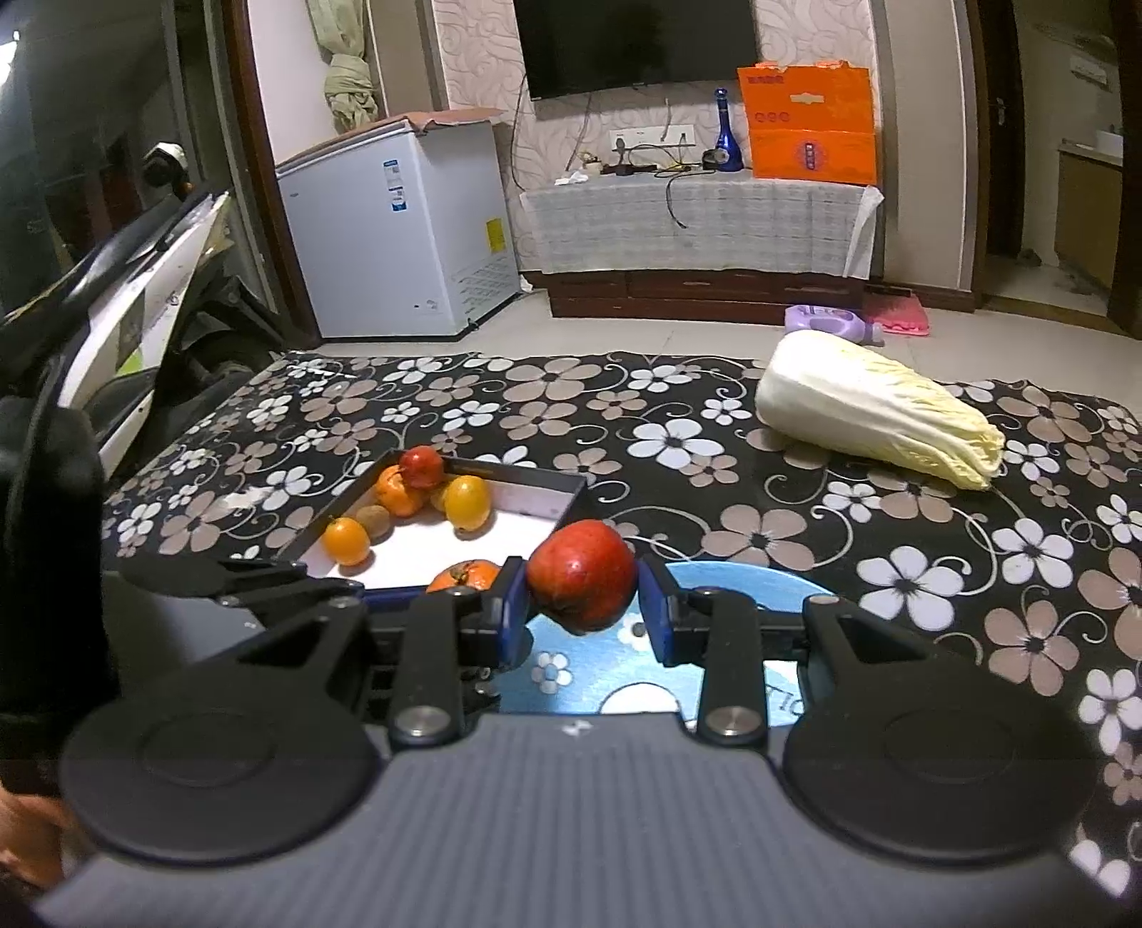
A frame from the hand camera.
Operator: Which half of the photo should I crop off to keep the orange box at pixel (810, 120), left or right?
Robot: Left.
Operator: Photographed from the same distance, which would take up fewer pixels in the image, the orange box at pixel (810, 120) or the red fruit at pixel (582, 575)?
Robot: The red fruit.
